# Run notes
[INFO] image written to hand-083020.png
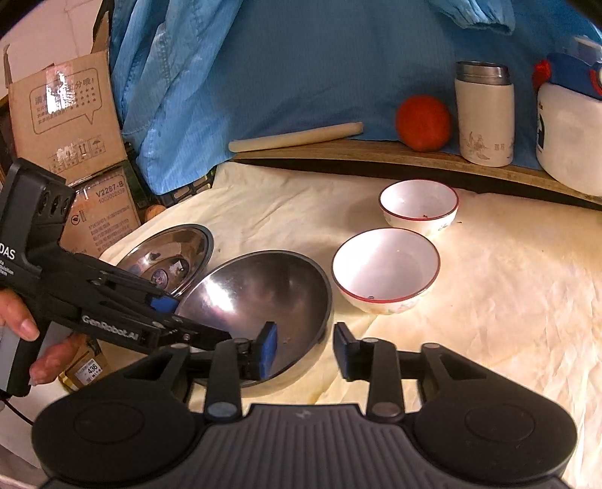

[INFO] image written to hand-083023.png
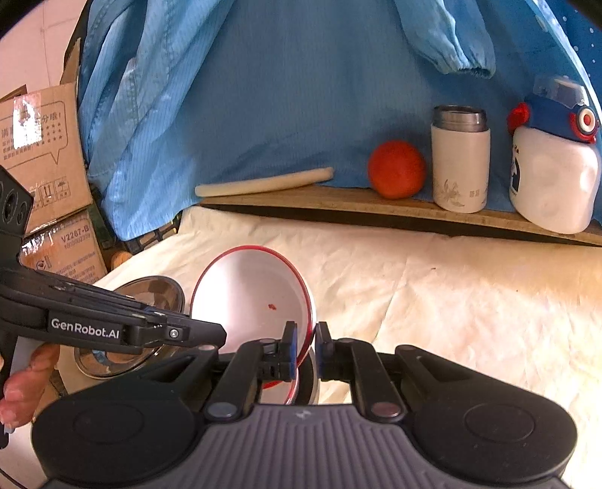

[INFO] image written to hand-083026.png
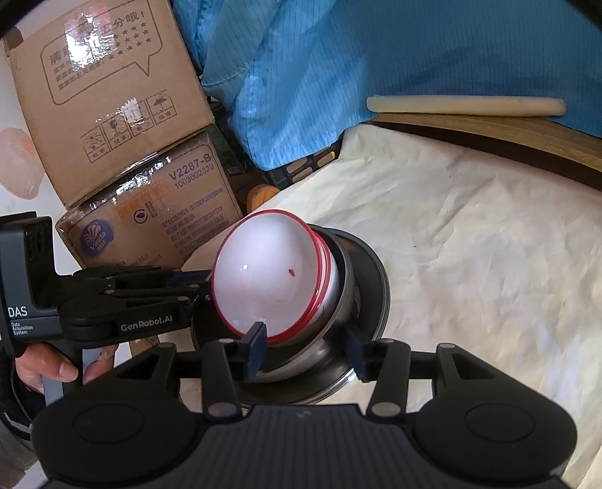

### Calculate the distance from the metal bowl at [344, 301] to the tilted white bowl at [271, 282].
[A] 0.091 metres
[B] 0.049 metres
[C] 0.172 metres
B

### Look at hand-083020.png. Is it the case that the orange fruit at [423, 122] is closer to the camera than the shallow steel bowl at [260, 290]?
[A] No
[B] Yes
A

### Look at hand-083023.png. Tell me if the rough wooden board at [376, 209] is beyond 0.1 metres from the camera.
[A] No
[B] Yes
B

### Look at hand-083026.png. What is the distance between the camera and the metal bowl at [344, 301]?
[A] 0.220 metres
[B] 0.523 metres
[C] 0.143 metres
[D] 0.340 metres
C

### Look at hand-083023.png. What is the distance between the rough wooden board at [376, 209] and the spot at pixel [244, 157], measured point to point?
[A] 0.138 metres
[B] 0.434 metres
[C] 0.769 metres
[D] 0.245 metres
D

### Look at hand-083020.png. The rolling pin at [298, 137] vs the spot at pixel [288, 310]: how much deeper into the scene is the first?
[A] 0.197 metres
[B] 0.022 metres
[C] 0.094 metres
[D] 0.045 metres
A

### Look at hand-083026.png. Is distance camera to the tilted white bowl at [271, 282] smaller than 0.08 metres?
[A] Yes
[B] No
B

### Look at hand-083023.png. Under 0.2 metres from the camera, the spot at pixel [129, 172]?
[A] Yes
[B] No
B

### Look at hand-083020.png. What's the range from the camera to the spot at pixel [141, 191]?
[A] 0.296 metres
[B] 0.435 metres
B

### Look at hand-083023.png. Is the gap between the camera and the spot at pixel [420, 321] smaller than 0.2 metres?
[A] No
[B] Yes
A

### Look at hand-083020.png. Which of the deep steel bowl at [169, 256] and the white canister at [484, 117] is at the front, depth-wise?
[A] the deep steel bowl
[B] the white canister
B

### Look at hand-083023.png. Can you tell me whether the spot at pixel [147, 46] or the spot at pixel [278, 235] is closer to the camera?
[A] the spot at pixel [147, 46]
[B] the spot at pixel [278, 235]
A

